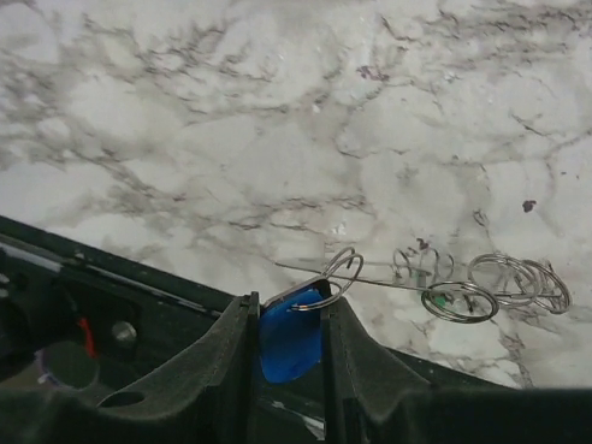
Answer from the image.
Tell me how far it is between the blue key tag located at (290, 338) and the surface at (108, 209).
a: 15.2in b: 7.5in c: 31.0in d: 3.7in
a
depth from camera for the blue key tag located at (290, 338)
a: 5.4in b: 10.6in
a
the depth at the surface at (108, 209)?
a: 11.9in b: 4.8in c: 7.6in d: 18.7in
d
